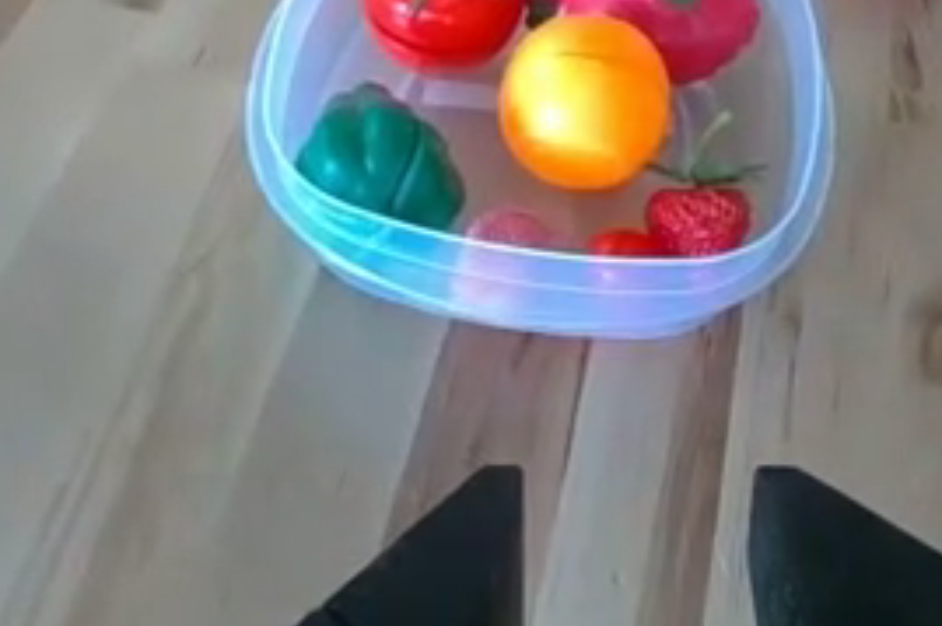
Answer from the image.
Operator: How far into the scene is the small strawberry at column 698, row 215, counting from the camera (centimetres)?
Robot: ~32.5 cm.
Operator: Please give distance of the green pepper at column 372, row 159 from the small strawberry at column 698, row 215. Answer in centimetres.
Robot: ~9.3 cm.
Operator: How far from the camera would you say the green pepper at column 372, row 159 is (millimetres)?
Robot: ~316 mm.
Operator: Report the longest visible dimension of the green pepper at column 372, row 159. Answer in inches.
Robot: ~1.8 in.
